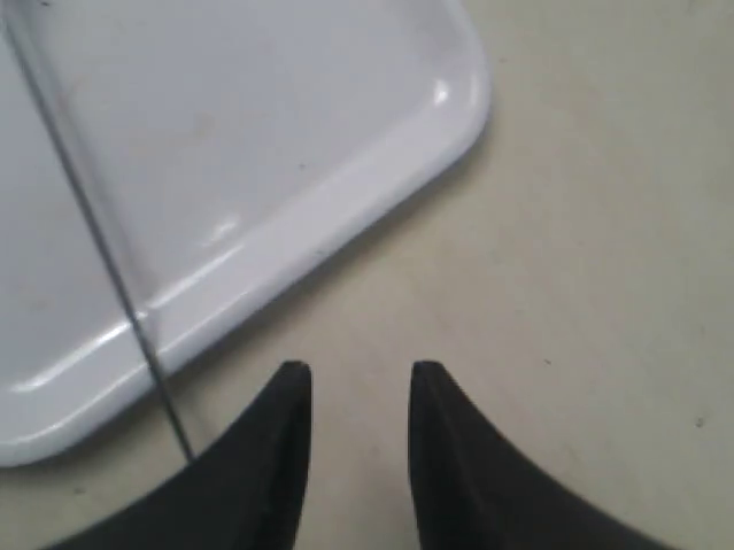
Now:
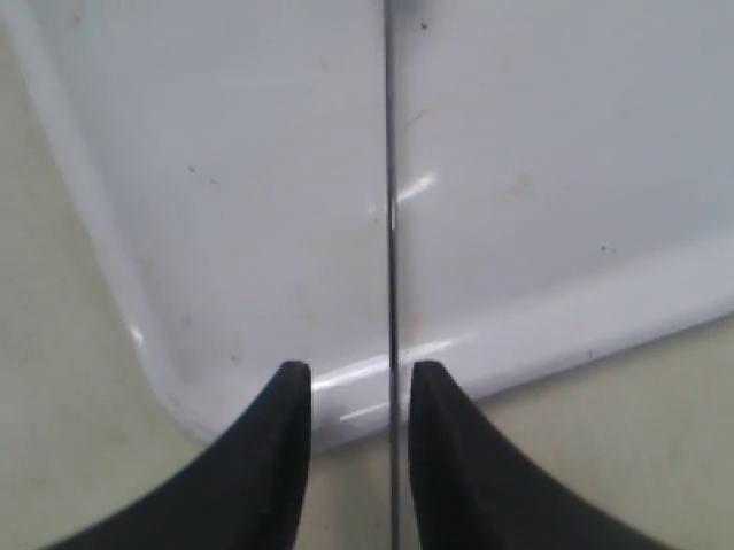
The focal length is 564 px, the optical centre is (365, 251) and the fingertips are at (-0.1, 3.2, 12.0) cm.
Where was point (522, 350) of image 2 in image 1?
[259, 268]
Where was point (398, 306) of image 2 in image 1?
[119, 266]
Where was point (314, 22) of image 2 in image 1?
out of view
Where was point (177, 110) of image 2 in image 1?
out of view
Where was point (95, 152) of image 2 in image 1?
out of view
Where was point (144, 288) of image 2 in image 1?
out of view
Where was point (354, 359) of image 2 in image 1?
[94, 332]
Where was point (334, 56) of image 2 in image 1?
out of view
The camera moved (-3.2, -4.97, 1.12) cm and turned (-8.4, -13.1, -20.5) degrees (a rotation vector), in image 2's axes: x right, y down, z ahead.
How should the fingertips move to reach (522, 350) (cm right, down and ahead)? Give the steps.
Same point in image 1: (259, 268)
Lens distortion: small
Corrected for the turn = (259, 268) rotated by (8.4, 13.1, 20.5) degrees = (402, 172)
Shift in y = 172 - 350 = -178 px
Pixels from centre = 172 - 251 = -79 px
Depth = (focal length · move down - pixels from centre · move ahead) / shift = (564 · (-4.97) - (-79) · 1.12) / (-178) = (-2803.08 - (-88.48)) / (-178) = -2714.6 / (-178) = 15.3 cm
Right of the camera = (x - centre x) · depth / focal length = (522 - 365) · 15.3 / 564 = 4.3 cm
Down from the camera = (y - centre y) · depth / focal length = (350 - 251) · 15.3 / 564 = 2.7 cm
From the fingertips = (right, down, depth) - fingertips = (4.3, 2.7, 15.3) - (-0.1, 3.2, 12.0) = (4.4, -0.5, 3.3) cm
If I closed now, would that point be between the fingertips? no
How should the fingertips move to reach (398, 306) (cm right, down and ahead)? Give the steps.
Same point in image 1: (119, 266)
Lens distortion: small
Corrected for the turn = (119, 266) rotated by (8.4, 13.1, 20.5) degrees = (280, 125)
Shift in y = 125 - 306 = -181 px
Pixels from centre = 125 - 251 = -126 px
Depth = (focal length · move down - pixels from centre · move ahead) / shift = (564 · (-4.97) - (-126) · 1.12) / (-181) = (-2803.08 - (-141.12)) / (-181) = -2661.96 / (-181) = 14.7 cm
Right of the camera = (x - centre x) · depth / focal length = (398 - 365) · 14.7 / 564 = 0.9 cm
Down from the camera = (y - centre y) · depth / focal length = (306 - 251) · 14.7 / 564 = 1.4 cm
From the fingertips = (right, down, depth) - fingertips = (0.9, 1.4, 14.7) - (-0.1, 3.2, 12.0) = (1.0, -1.8, 2.7) cm
If I closed now, would that point be between the fingertips? no
